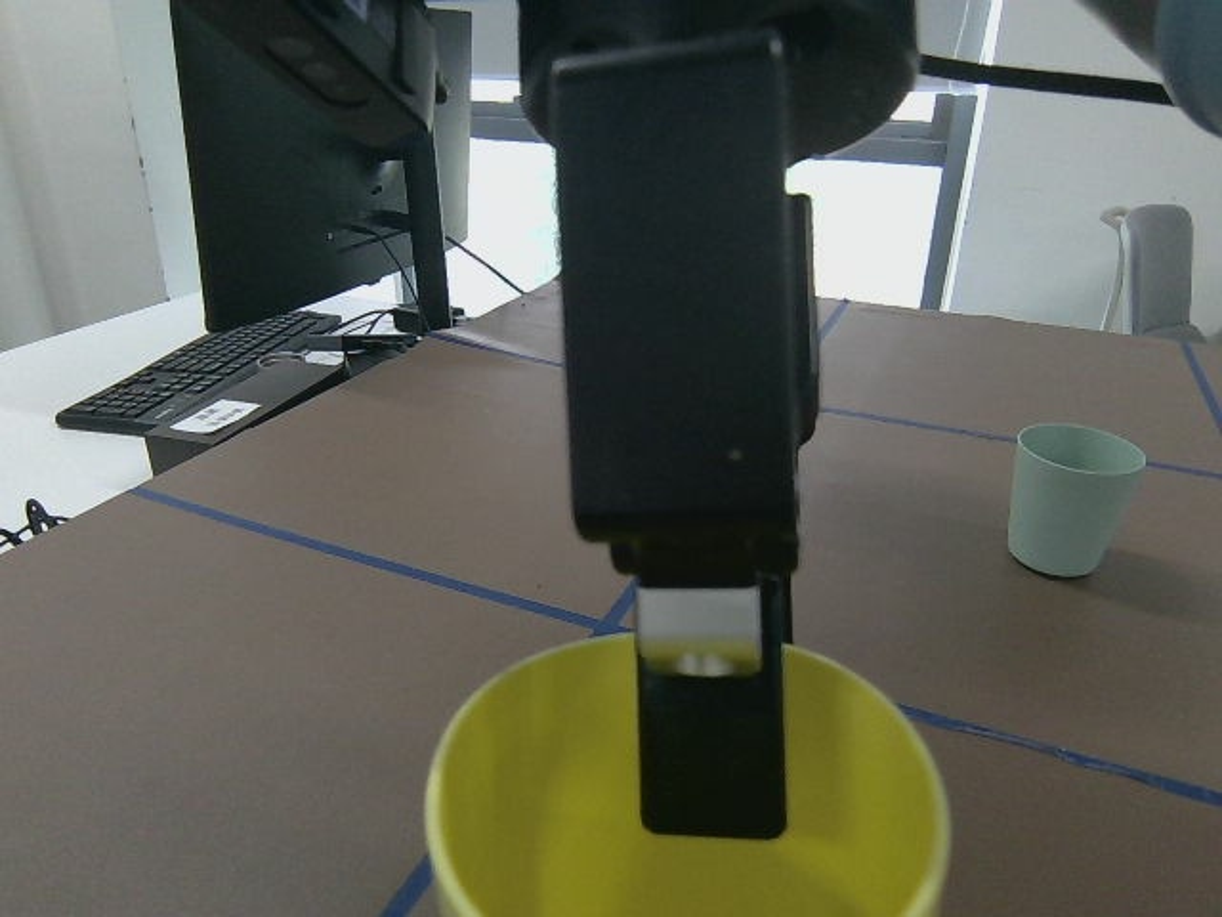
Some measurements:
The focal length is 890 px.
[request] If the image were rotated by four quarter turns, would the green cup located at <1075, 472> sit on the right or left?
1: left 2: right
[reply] 2: right
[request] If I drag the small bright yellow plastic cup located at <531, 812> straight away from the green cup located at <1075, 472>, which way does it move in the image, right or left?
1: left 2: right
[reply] 1: left
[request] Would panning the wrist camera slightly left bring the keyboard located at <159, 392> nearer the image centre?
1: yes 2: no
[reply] 1: yes
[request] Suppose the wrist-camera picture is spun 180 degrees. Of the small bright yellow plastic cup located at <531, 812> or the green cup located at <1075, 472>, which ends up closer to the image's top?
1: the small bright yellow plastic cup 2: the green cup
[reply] 1: the small bright yellow plastic cup
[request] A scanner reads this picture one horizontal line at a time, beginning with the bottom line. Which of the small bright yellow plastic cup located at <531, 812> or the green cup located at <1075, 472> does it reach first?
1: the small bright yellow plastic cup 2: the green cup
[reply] 1: the small bright yellow plastic cup
